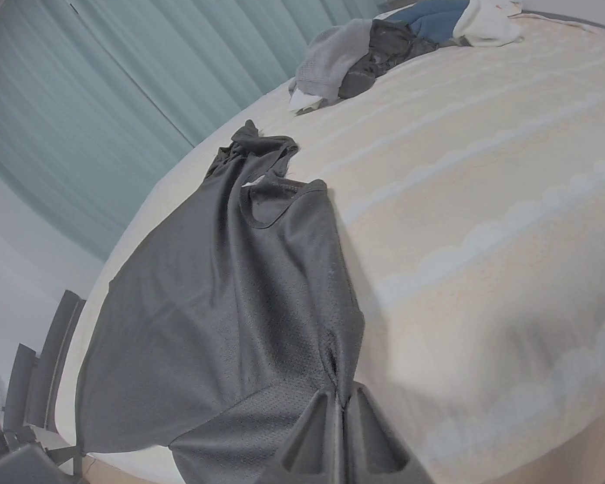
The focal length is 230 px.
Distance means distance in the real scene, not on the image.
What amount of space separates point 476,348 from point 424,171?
128 mm

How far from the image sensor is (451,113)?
182 millimetres

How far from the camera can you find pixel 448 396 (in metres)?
0.066

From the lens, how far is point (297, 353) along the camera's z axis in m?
0.110

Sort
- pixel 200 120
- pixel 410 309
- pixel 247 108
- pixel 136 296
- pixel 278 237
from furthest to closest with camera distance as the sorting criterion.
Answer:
pixel 200 120 → pixel 247 108 → pixel 136 296 → pixel 278 237 → pixel 410 309

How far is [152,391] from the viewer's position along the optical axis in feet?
0.529

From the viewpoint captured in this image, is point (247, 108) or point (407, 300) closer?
point (407, 300)

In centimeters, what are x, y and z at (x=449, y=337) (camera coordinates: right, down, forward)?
(6.3, 4.1, 7.9)

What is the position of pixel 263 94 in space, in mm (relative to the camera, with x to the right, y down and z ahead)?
(-273, -956, 1361)

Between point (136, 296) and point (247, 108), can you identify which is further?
point (247, 108)

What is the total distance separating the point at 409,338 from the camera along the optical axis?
0.090m

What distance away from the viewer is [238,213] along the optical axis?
21.8 centimetres

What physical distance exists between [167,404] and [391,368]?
6.99 inches

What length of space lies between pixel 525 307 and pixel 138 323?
1.192 ft

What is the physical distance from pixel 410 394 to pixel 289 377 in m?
0.059

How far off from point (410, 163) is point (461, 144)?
0.152ft

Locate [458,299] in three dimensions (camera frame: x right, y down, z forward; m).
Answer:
(0.072, 0.025, 0.087)

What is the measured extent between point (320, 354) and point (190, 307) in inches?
6.03

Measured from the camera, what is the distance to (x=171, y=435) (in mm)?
121

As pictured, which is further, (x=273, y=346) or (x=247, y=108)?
(x=247, y=108)

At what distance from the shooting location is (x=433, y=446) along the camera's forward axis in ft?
0.192

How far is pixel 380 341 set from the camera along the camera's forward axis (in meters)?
0.097

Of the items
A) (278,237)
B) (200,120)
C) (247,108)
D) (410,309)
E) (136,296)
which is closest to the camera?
(410,309)
